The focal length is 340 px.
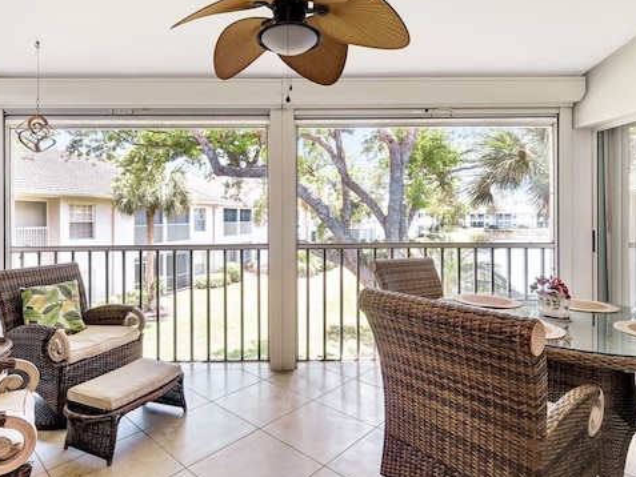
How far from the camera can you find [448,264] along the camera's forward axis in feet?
10.8

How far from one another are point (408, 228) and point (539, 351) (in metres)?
2.32

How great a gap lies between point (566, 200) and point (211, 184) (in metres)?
2.96

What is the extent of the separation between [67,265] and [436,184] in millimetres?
3088

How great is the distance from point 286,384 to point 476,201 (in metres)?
2.24

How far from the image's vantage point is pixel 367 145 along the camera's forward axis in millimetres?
3093

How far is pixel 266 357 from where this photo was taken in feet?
9.94

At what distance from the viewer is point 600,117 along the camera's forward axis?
2758mm

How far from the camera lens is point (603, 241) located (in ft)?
9.85

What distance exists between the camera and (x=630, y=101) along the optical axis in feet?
8.25

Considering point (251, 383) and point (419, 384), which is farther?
point (251, 383)

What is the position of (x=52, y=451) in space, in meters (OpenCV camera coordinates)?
(-1.43, 1.15, 1.70)

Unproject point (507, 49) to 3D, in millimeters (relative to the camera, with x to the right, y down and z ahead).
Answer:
(1286, -1305, 2495)

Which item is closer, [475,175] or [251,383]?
[251,383]

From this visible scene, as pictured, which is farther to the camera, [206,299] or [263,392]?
[206,299]

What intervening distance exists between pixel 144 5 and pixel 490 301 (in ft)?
8.44

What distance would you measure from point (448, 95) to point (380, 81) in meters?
0.55

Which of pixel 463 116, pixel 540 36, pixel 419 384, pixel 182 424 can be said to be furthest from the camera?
pixel 463 116

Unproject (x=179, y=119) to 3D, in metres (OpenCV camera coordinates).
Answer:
(-1.16, -0.99, 2.69)

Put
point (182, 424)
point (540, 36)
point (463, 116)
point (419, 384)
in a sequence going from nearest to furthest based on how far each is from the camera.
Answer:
point (419, 384), point (182, 424), point (540, 36), point (463, 116)

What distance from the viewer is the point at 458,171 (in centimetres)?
317

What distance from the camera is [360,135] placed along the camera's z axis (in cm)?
307

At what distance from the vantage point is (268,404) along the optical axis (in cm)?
226
